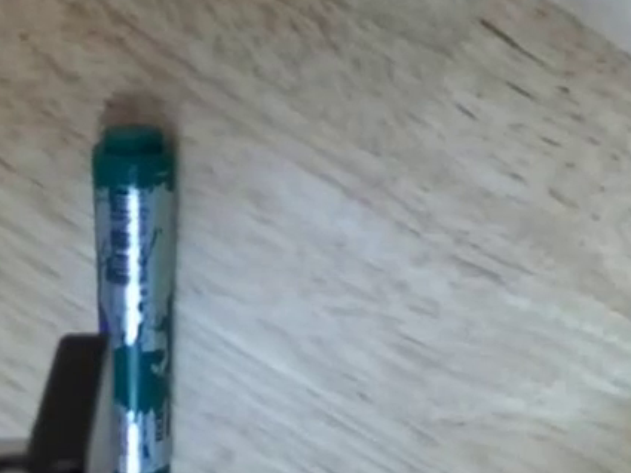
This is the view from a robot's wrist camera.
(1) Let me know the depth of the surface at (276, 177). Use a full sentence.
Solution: The surface at (276, 177) sits 265 mm from the camera.
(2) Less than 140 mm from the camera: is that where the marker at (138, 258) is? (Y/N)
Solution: N
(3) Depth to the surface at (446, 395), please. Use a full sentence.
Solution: The depth at the surface at (446, 395) is 284 mm.
